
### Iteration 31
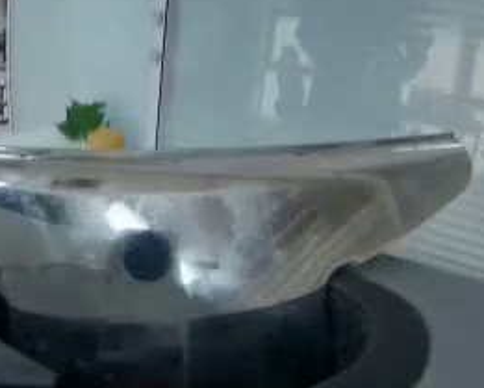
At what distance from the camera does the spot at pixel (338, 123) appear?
0.509 meters
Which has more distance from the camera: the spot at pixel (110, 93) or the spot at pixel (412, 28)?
the spot at pixel (110, 93)
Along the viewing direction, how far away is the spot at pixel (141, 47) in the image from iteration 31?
0.631 meters
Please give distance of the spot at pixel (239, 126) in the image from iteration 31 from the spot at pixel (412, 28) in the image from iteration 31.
0.376 meters

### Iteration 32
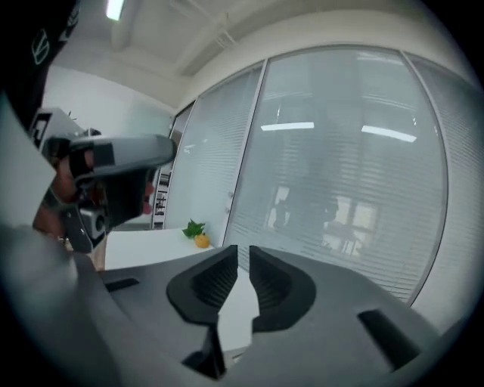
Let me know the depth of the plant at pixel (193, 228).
0.791 meters
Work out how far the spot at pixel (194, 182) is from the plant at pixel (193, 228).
0.438 meters
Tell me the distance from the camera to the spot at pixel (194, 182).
1.025 meters
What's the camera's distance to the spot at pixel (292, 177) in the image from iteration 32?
0.524 meters
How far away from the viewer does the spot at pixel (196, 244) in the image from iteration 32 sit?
0.716 meters
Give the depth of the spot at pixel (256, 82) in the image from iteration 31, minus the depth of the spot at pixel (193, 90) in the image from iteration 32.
-1.097 meters
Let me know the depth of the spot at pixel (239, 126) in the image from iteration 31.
0.598 meters
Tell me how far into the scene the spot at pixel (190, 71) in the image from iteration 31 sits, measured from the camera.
0.595 meters
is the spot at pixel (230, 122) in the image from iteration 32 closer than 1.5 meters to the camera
yes
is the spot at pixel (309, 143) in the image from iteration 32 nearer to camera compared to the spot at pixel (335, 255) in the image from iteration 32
no
